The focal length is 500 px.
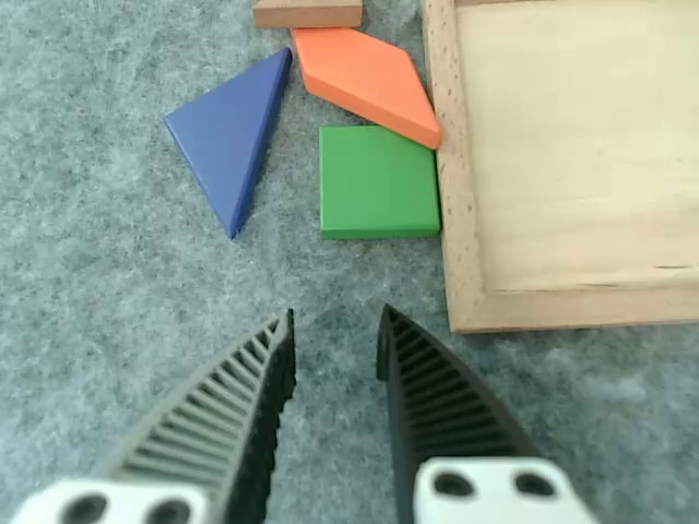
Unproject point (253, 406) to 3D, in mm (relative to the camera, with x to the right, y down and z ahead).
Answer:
(-16, 28, 93)

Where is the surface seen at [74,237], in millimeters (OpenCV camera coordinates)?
(-81, -6, 154)

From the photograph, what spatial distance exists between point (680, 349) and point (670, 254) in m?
0.026

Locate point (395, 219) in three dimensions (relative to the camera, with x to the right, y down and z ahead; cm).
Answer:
(1.6, -1.0, 14.1)

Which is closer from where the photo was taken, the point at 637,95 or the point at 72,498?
the point at 72,498

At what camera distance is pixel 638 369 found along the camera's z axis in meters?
0.137

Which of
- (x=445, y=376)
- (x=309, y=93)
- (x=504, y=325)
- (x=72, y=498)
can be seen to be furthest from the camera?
(x=309, y=93)

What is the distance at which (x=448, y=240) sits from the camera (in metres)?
0.139

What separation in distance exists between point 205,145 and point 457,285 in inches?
3.35

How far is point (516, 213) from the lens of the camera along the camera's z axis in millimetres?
145

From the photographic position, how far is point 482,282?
0.455ft

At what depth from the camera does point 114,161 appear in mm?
158

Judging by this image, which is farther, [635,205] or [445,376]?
[635,205]

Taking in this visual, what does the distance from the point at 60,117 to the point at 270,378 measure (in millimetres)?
119

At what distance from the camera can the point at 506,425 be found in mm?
88

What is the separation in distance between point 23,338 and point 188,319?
0.163 ft

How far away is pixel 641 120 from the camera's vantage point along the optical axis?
0.148m

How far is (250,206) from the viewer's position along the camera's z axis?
0.151 metres

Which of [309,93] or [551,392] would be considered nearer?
[551,392]

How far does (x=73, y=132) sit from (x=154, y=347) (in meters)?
0.075

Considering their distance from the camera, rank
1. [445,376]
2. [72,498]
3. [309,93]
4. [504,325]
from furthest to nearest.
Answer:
1. [309,93]
2. [504,325]
3. [445,376]
4. [72,498]

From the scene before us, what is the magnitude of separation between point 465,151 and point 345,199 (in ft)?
0.124

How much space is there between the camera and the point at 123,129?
160 millimetres
